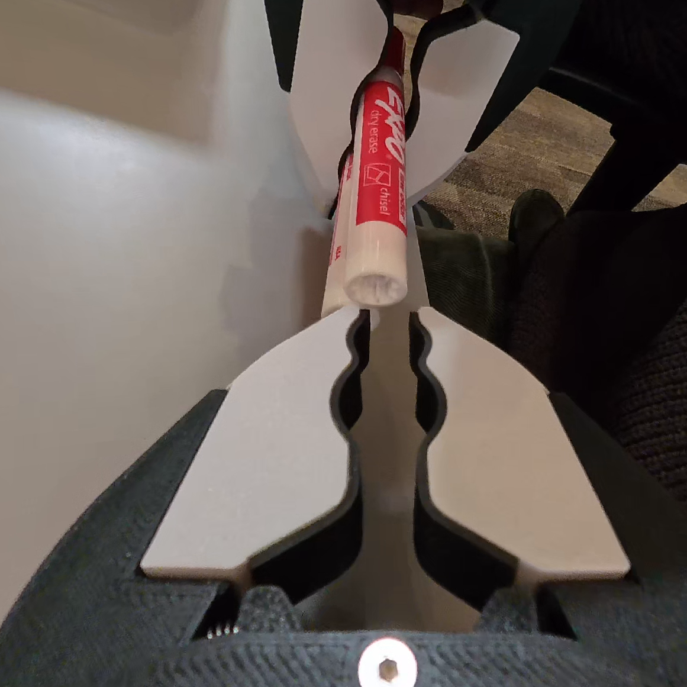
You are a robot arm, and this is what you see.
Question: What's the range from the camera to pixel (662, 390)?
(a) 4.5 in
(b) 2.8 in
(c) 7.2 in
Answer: c

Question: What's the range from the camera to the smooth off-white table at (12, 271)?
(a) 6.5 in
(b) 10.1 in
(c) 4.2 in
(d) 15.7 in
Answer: a

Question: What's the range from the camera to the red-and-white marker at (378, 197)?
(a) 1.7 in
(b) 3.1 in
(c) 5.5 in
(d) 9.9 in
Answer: c

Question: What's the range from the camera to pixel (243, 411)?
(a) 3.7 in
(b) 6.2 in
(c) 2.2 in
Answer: a

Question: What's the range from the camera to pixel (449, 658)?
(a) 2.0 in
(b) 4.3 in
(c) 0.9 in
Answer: a

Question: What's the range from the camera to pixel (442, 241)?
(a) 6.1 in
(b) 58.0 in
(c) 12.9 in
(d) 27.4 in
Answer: c

